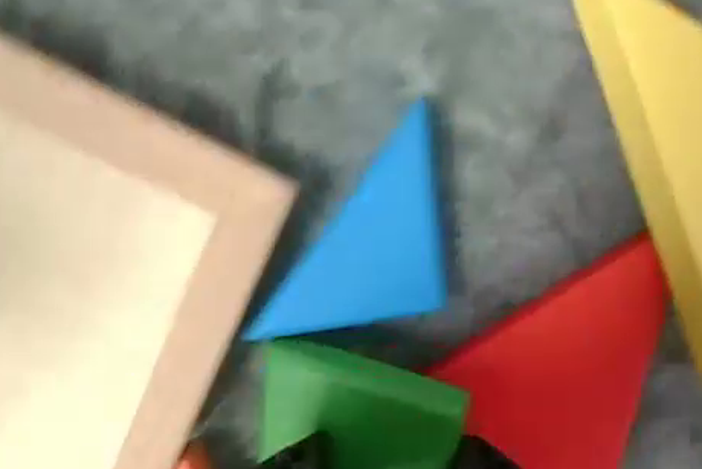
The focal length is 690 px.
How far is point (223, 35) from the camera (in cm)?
11.0
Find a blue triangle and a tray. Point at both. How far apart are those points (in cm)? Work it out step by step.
Blue triangle: pixel (365, 257), depth ≈ 11.2 cm
Tray: pixel (238, 263), depth ≈ 11.1 cm
Difference in the image plane ≈ 2.0 cm
Depth difference = 11.2 - 11.1 = 0.1 cm
Total distance = √(difference in the image plane² + depth difference²) = √(2.0² + 0.1²) = 2.0 cm
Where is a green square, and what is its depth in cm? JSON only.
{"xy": [365, 431], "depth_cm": 11.4}
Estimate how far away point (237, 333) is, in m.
0.124
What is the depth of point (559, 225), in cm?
12.0
